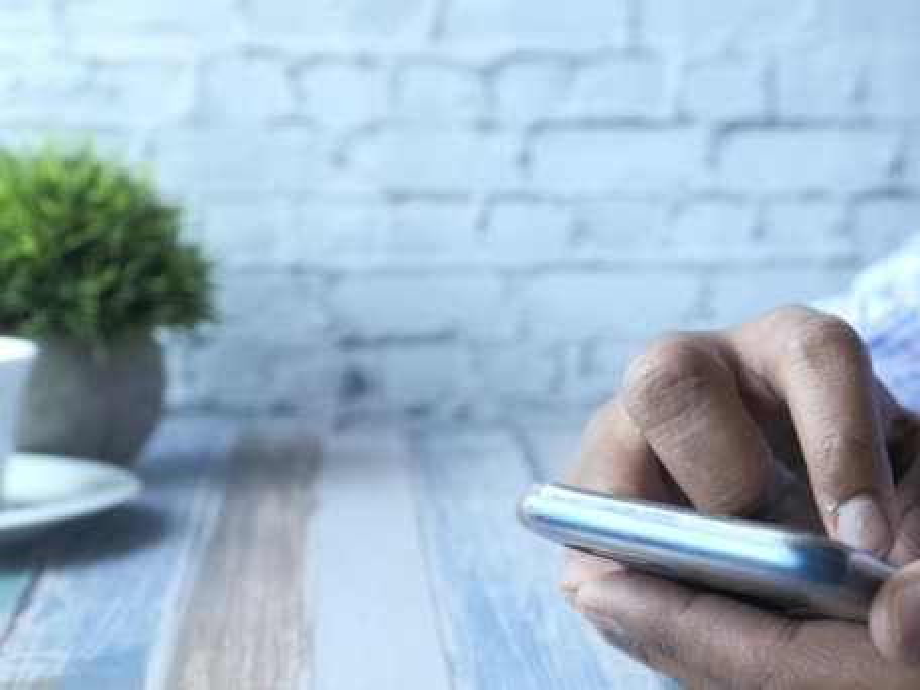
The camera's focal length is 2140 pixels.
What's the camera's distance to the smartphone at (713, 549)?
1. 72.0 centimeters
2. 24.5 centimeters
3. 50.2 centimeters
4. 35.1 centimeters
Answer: 1
